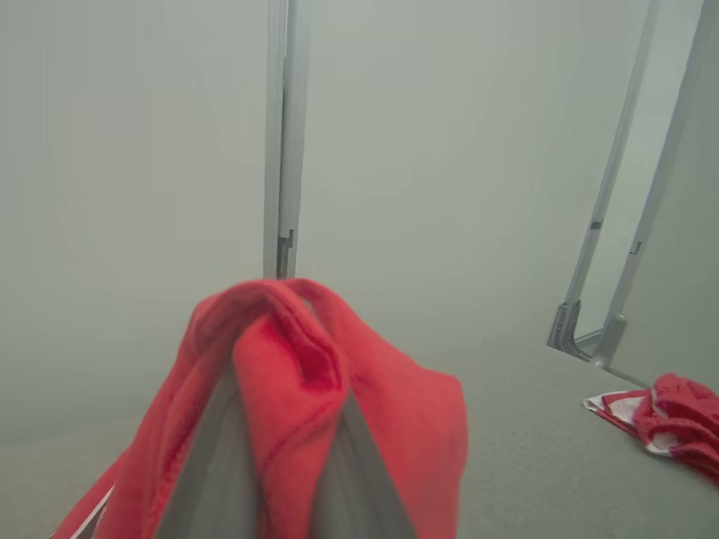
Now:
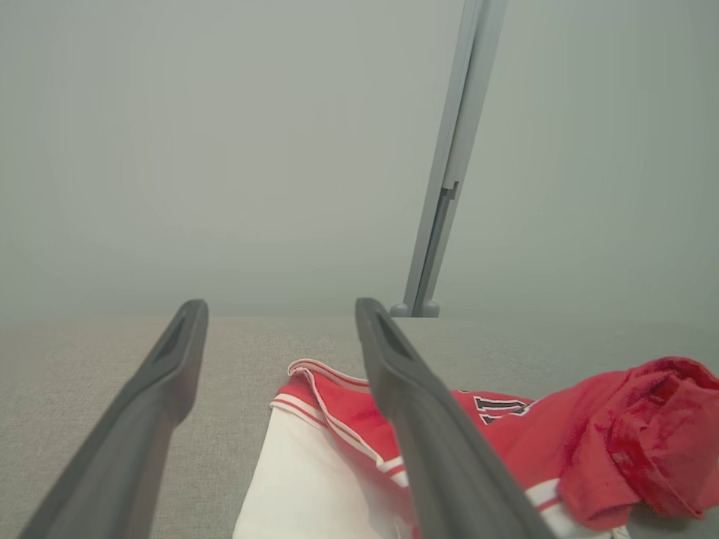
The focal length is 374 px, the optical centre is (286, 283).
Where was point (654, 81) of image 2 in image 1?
[447, 123]
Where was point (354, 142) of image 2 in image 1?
[174, 199]
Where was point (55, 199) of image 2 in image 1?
out of view
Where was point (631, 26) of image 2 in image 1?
[421, 75]
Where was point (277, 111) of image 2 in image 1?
[72, 171]
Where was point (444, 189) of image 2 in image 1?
[281, 238]
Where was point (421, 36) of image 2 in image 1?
[228, 86]
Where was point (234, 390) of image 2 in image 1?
out of view
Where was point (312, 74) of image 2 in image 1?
[109, 128]
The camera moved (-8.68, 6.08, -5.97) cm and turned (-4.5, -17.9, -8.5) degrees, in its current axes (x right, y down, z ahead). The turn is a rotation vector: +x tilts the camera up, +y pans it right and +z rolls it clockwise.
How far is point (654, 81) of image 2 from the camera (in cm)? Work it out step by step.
Match in image 1: (447, 123)
Lens distortion: too large to triangulate
Depth by eye ≈ 65.6 cm
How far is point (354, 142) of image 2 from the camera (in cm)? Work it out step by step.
Match in image 1: (174, 199)
Lens distortion: small
Corrected for the turn = (174, 199) rotated by (4.5, 17.9, 8.5) degrees = (308, 164)
Parallax in x = 308 − 354 = -46 px
Pixels from centre = 308 − 286 = 22 px
Depth = (focal length × move right − pixels from centre × move ahead) ÷ parallax = (374 × (-8.68) − 22 × (-5.97)) ÷ (-46) = (-3246.32 − (-131.34)) ÷ (-46) = -3114.98 ÷ (-46) = 67.7 cm
